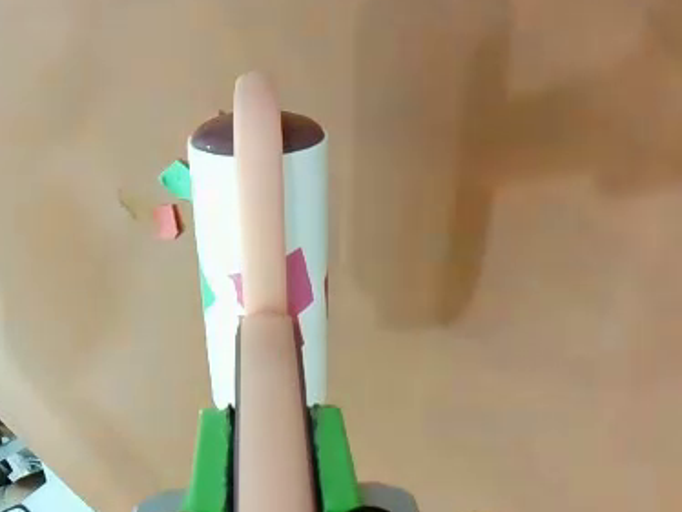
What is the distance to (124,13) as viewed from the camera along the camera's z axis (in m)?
0.337

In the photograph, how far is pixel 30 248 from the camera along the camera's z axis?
0.514 meters

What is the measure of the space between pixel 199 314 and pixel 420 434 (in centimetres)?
15.2

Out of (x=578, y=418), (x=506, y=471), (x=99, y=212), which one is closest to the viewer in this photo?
(x=578, y=418)

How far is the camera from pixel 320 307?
20.2 cm

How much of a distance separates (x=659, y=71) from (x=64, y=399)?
22.11 inches

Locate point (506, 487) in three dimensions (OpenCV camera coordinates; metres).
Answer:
(0.073, 0.099, 0.269)

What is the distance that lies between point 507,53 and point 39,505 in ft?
2.884

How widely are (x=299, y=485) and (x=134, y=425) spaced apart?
0.406 metres

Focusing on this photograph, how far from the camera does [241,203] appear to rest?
0.171 meters

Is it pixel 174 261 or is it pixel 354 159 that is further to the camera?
pixel 174 261

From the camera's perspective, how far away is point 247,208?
17.1 centimetres

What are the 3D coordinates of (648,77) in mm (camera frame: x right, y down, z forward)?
(95, -56, 185)

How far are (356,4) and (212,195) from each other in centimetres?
11.0

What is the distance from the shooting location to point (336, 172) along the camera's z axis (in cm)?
27.9

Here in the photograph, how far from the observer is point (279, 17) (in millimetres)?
270

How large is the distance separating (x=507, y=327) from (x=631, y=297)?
0.172 feet

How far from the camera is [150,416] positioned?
0.462m

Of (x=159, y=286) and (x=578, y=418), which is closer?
(x=578, y=418)

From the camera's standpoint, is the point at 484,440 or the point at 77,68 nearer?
the point at 484,440

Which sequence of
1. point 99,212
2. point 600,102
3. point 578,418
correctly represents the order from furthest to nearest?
point 99,212 > point 578,418 > point 600,102

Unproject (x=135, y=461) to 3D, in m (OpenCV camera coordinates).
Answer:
(-0.168, 0.169, 0.508)

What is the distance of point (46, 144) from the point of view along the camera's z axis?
439 millimetres
